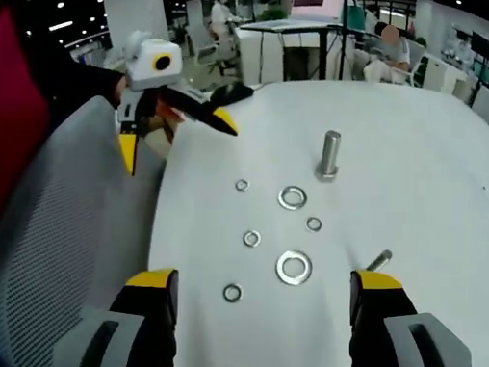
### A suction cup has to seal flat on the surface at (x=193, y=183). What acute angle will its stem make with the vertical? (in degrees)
0°

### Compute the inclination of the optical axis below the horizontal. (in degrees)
47°

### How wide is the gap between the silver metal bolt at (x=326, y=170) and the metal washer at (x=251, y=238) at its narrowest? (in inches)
4 inches

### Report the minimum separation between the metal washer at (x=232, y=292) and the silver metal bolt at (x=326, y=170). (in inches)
7 inches

